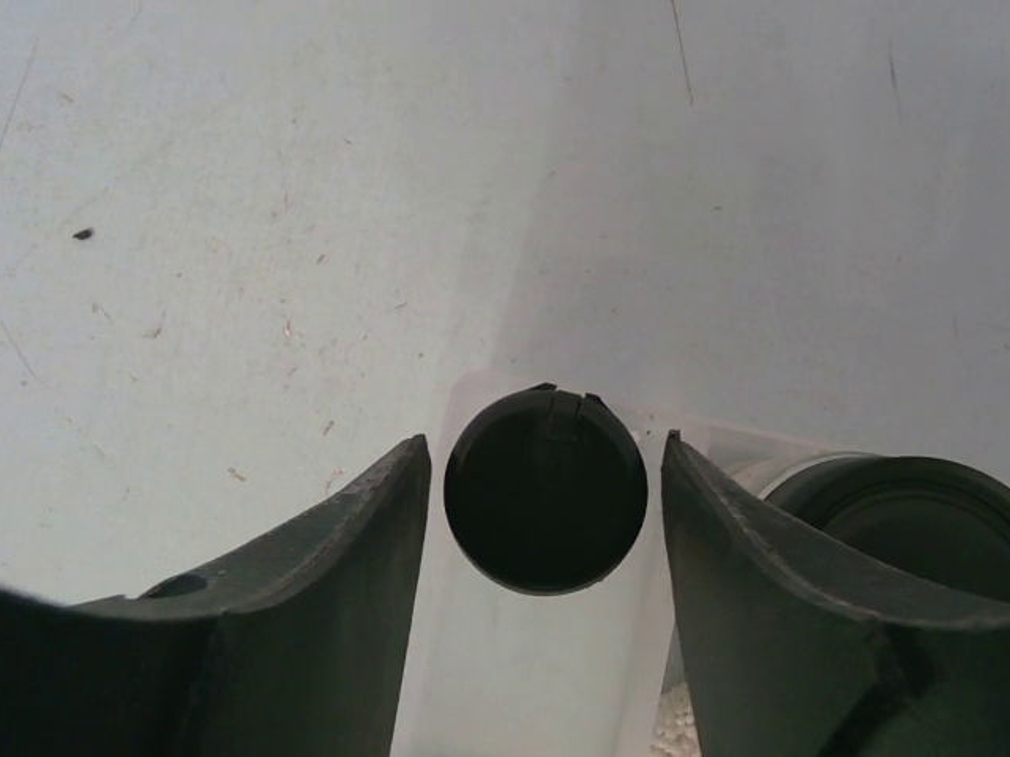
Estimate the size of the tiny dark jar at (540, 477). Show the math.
Actual size ≈ 4.1 cm
Opposite edges: (512, 393), (578, 590)
Size in pixels = √((578 - 512)² + (590 - 393)²) = 208 px
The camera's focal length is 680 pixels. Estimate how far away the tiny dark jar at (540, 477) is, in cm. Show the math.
Depth = focal length · actual size / size in pixels = 680 · 4.1 / 208 = 13.4 cm
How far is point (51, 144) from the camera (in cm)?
26.2
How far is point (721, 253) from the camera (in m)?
0.251
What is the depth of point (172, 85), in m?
0.264
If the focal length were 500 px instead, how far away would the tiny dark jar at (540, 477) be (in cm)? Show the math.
Depth = focal length · actual size / size in pixels = 500 · 4.1 / 208 = 9.9 cm
